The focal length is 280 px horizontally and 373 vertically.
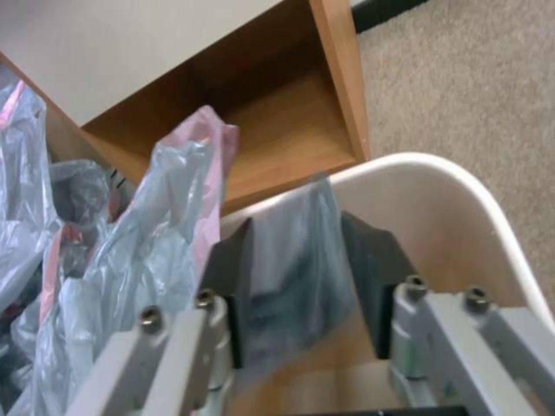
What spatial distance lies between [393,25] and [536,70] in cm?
28.9

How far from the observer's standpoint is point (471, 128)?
473 mm

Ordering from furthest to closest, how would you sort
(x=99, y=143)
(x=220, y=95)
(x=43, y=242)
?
(x=220, y=95) → (x=43, y=242) → (x=99, y=143)

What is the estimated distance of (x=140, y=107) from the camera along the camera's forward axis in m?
0.533

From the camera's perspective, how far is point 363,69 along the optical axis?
0.638m

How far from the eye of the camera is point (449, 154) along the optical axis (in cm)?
47.1

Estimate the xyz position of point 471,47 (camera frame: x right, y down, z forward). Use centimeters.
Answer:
(37.3, -23.4, 54.1)

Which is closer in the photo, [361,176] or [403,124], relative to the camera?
[361,176]

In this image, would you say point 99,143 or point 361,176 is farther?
point 99,143

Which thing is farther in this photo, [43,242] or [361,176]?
[43,242]

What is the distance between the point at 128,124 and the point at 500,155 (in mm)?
619

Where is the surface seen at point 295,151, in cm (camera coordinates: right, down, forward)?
(3.1, -7.7, 50.4)

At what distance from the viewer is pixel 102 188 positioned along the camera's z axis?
29.77 inches

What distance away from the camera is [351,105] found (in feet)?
1.250

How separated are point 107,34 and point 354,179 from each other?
0.319 metres

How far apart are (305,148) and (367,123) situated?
0.502 feet

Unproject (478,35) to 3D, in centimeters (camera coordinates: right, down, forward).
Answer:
(39.0, -25.2, 54.4)

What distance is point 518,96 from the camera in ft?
1.516

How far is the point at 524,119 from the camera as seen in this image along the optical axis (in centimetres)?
44.2

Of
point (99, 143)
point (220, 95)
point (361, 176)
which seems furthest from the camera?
point (220, 95)

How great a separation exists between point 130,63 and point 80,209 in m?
0.498

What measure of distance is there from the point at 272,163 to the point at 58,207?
541mm

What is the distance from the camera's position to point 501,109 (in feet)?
1.526
